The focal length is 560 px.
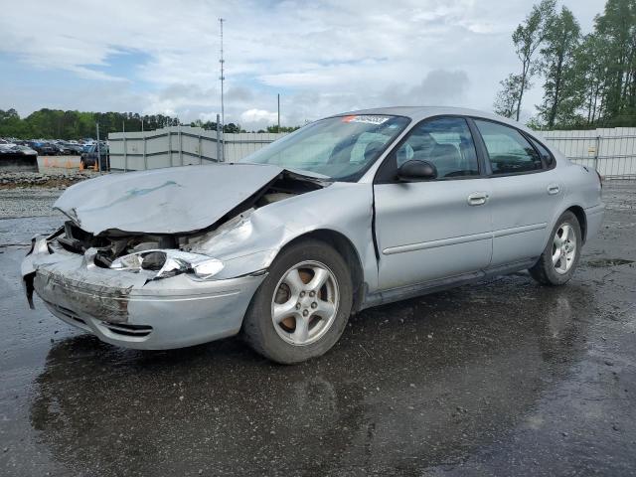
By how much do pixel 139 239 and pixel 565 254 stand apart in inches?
152

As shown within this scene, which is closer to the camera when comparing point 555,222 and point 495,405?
point 495,405

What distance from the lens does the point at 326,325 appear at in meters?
3.43

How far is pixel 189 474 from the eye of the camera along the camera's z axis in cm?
225

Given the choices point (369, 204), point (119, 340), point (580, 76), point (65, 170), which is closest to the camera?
point (119, 340)

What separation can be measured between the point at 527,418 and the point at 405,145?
1.96 meters

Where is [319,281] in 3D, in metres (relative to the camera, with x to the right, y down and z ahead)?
(0.01, 0.26, 3.34)

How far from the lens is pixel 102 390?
9.91 ft

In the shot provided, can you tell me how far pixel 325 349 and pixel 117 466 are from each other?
1.43 m

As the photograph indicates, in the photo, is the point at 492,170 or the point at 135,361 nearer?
the point at 135,361

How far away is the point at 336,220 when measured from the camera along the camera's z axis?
132 inches

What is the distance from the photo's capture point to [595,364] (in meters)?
3.43

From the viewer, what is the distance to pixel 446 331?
4.01 meters

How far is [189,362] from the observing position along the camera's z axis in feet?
11.2

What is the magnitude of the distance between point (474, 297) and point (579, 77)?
4406 cm

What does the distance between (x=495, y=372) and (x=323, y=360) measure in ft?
3.34

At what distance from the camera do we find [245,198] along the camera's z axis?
3193 mm

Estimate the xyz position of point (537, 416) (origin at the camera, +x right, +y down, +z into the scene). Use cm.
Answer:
(107, 87, 276)

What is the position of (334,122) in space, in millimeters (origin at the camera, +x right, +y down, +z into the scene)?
(130, -921, 4492)

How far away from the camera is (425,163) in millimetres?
3650

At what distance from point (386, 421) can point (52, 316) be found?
2.84 m

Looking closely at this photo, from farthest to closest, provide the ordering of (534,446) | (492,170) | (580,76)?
(580,76) > (492,170) > (534,446)

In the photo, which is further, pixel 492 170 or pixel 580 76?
pixel 580 76
